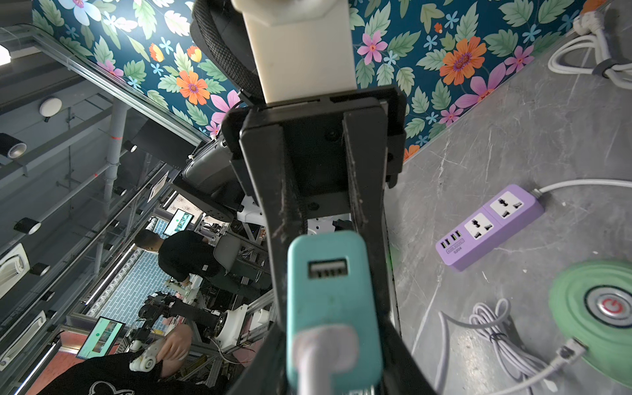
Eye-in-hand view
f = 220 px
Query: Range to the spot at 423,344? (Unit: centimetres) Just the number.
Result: 37.3
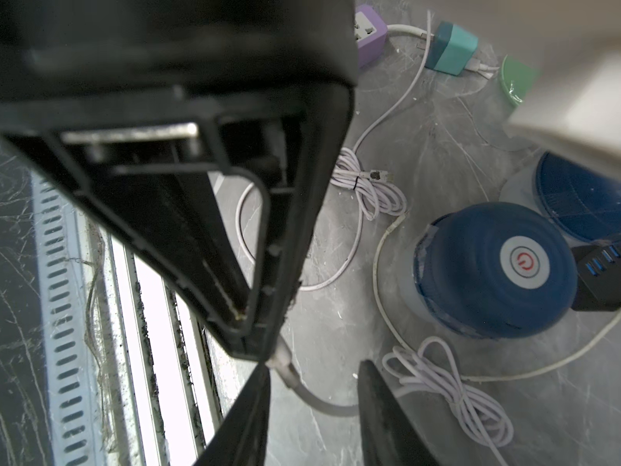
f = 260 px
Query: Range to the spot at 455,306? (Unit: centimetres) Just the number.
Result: 15.9
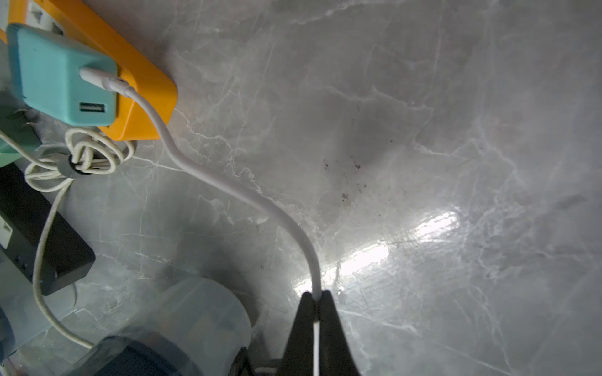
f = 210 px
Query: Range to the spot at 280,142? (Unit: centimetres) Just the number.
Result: 15.2
